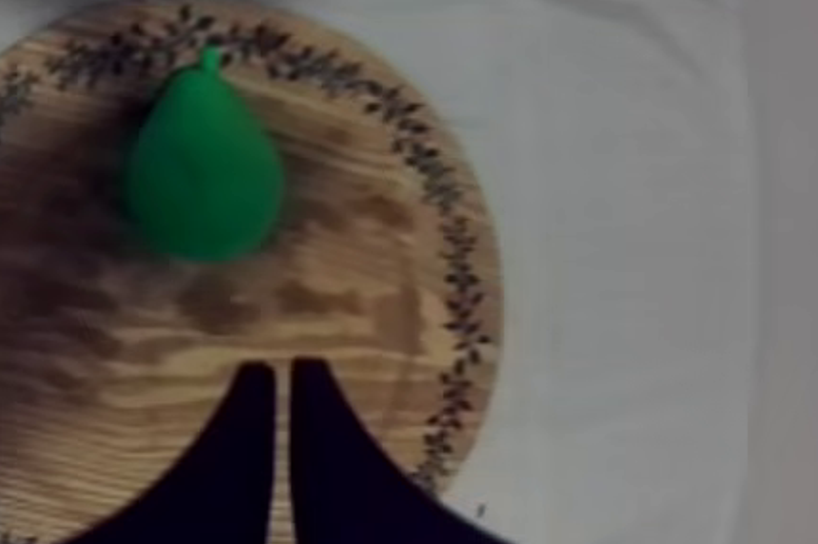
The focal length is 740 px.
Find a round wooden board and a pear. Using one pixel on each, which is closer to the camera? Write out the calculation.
Round wooden board: pixel (61, 341), depth: about 30.9 cm
Pear: pixel (204, 181), depth: about 27.1 cm
Depths: 27.1 < 30.9
Closer: pear
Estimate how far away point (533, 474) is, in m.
0.395
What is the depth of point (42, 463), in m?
0.306
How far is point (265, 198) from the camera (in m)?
0.283
